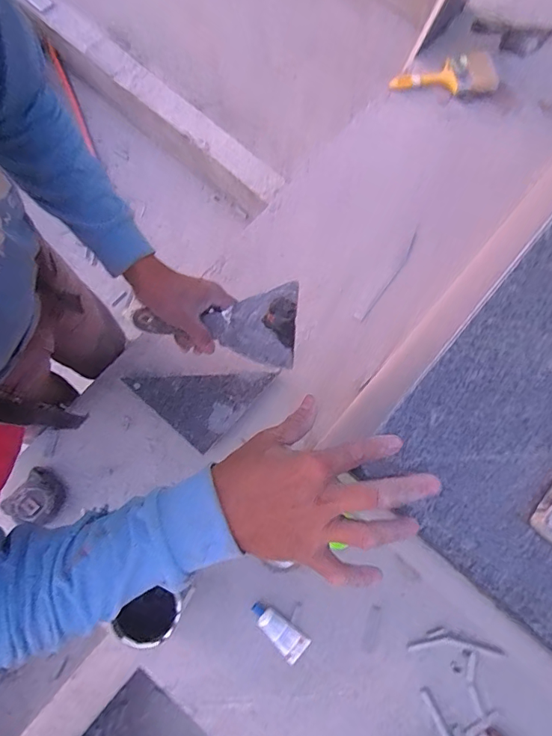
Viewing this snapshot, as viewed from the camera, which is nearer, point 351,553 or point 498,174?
point 351,553

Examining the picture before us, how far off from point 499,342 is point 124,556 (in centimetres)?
35.0

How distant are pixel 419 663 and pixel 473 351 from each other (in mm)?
622

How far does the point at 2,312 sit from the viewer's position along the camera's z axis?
1.133 ft

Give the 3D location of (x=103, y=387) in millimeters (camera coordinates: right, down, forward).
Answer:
(-322, 36, 787)

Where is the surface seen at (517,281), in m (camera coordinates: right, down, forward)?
(0.222, -0.080, 0.388)

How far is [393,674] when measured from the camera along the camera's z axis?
2.315ft

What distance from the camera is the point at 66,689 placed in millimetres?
1150

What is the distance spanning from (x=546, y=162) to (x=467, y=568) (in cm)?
106.4

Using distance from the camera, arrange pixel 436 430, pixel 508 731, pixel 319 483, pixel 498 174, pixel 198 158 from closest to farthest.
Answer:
pixel 319 483 → pixel 436 430 → pixel 508 731 → pixel 498 174 → pixel 198 158

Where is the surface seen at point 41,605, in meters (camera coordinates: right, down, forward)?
(-0.160, 0.162, 0.288)

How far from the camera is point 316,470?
297 millimetres

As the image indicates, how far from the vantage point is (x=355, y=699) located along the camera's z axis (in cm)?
70.1

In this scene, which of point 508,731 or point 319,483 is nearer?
point 319,483

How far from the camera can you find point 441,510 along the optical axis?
0.342m

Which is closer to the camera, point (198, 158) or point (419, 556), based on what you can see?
point (419, 556)

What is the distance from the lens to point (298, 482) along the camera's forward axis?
0.974 feet

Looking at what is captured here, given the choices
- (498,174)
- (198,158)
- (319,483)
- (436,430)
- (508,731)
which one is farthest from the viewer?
(198,158)

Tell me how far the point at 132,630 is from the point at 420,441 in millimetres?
536

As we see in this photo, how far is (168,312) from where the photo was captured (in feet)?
1.609

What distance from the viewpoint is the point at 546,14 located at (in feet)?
3.513

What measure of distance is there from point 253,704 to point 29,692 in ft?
3.764

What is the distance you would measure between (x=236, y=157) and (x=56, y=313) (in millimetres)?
975
